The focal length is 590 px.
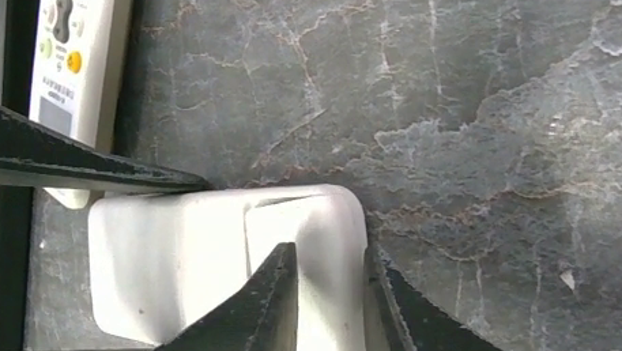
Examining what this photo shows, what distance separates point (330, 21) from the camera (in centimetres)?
17.0

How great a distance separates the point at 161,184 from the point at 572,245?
126 mm

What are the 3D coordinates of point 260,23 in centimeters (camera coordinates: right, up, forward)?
(-1.6, 4.8, 19.0)

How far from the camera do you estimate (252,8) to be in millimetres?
192

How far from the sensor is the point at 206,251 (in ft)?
0.604

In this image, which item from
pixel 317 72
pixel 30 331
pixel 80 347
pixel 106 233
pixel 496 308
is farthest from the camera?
pixel 30 331

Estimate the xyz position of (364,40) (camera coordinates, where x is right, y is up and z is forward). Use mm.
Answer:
(15, 37, 162)

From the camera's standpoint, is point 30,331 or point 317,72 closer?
point 317,72

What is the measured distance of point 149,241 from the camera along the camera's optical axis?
20.5 cm

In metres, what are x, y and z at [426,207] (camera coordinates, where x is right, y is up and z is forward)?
(0.030, -0.008, 0.151)

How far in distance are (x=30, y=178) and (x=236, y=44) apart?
0.076m

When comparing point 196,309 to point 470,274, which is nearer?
point 470,274

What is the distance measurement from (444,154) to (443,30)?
31 mm

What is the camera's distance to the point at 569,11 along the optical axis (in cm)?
12.4

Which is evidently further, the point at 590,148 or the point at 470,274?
the point at 470,274

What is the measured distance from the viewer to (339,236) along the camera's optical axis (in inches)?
5.94

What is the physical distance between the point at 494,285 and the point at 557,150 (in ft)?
0.116

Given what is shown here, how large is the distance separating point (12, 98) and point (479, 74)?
23.5cm

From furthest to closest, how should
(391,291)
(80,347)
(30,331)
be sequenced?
(30,331) > (80,347) > (391,291)

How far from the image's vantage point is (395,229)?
158 mm

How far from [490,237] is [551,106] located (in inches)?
1.32

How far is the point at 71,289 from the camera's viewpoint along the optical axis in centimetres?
29.0

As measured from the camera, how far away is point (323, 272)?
0.502ft
